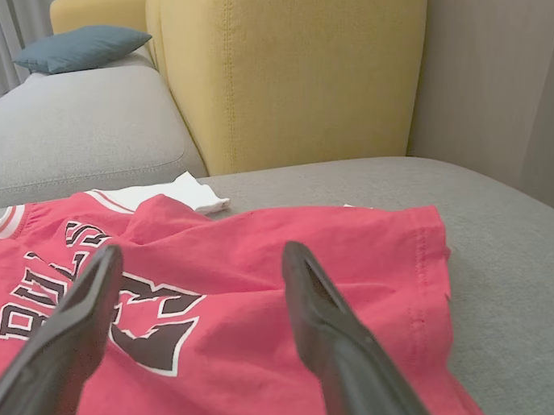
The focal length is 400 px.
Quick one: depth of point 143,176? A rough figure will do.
61 cm
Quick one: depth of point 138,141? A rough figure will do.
66 cm
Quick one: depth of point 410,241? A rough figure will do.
27 cm
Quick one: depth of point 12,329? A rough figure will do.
21 cm
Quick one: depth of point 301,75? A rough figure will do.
56 cm
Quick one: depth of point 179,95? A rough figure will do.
99 cm
